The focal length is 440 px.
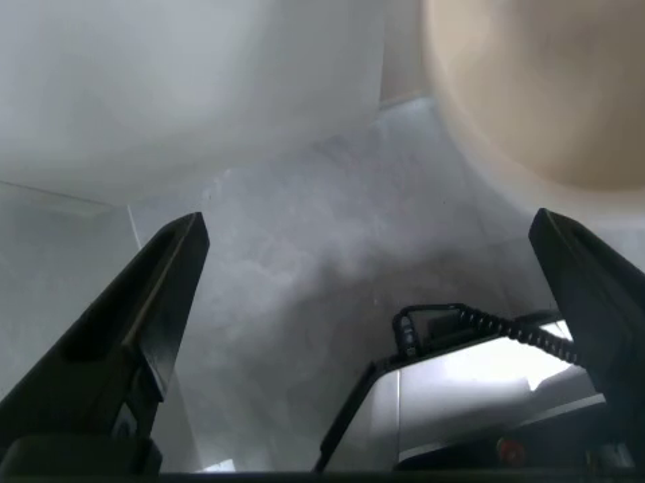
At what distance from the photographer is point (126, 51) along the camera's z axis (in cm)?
29.9

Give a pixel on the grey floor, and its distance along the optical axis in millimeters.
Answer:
(315, 255), 727 millimeters

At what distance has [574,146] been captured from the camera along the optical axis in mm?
217

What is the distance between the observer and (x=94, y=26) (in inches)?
10.40

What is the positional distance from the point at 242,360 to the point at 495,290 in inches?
16.90

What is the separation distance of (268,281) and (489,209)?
15.11 inches

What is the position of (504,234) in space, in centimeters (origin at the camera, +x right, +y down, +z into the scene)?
(30.0, -1.2, 71.0)

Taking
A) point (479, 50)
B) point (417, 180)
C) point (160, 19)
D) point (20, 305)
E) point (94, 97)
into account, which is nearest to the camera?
point (479, 50)

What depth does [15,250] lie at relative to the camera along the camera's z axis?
0.47 metres

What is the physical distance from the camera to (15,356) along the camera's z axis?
434 millimetres

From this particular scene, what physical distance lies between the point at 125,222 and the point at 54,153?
32.1 centimetres

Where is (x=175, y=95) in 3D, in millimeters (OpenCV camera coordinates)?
(-125, -124, 380)

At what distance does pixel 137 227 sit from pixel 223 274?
165 millimetres

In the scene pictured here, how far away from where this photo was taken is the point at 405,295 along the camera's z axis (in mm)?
714

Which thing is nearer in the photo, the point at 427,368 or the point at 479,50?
the point at 479,50

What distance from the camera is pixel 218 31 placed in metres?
0.31

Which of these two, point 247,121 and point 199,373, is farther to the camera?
point 199,373

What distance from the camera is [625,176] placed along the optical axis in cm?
20.1
